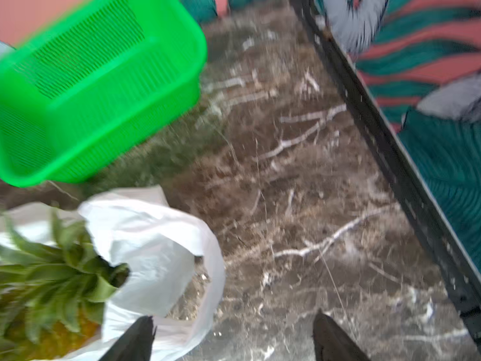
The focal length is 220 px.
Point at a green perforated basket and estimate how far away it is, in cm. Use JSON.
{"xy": [99, 80], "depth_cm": 48.0}
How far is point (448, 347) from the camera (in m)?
0.28
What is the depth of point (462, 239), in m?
0.33
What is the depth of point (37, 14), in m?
0.42
